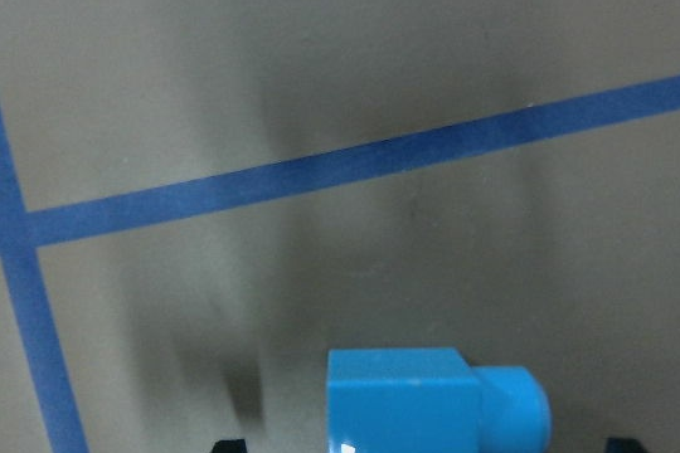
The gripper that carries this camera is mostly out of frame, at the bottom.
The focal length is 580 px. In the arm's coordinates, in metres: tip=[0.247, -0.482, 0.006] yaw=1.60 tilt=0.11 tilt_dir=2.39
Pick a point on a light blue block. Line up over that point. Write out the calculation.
Light blue block: at (407, 439)
Where the gripper would land: (430, 449)
Error right in the image ~ -0.009 m
Error up in the image ~ 0.011 m
Image right, in the arm's axes = (cos(yaw), sin(yaw)) = (cos(1.60), sin(1.60)) = (-0.029, 1.000)
Image up, in the arm's axes = (-sin(yaw), cos(yaw)) = (-1.000, -0.029)
Move = error right * image right + error up * image up = -0.009 * (-0.029, 1.000) + 0.011 * (-1.000, -0.029) = (-0.011, -0.009) m
Goal = tip + move = (0.247, -0.482) + (-0.011, -0.009) = (0.236, -0.491) m
Length of the move = sqrt((-0.011)**2 + (-0.009)**2) = 0.014 m
Lined up before the move (within 0.02 m)? 0.014 < 0.02, so yes
